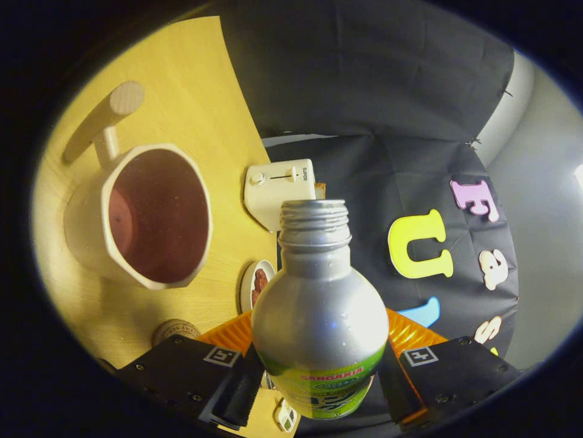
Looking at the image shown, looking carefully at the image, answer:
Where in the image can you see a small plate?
(257, 285)

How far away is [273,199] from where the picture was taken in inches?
17.01

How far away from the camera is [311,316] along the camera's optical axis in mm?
69

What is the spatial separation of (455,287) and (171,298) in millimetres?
908

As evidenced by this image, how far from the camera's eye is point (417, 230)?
68.6 centimetres

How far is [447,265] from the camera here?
60.2 cm

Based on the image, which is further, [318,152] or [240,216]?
[318,152]

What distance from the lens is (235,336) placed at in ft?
0.29

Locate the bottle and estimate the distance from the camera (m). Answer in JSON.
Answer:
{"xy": [319, 316], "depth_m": 0.068}

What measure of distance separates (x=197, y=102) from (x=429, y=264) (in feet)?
3.01

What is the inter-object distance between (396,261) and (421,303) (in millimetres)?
221

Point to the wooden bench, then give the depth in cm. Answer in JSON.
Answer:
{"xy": [192, 103], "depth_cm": 27.4}

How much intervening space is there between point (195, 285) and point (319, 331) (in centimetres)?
21.5

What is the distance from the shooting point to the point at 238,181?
45.5cm

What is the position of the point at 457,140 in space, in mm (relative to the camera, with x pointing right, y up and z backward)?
(1050, 621, -859)

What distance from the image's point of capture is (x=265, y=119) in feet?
2.81

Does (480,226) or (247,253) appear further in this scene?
(480,226)

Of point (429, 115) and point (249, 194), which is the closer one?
point (249, 194)

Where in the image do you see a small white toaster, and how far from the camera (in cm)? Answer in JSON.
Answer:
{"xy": [280, 189], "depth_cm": 43.0}

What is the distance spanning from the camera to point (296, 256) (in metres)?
0.08

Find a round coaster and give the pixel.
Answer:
(176, 331)

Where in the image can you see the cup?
(144, 213)

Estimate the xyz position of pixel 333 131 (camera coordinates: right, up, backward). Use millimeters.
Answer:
(200, 523, -928)
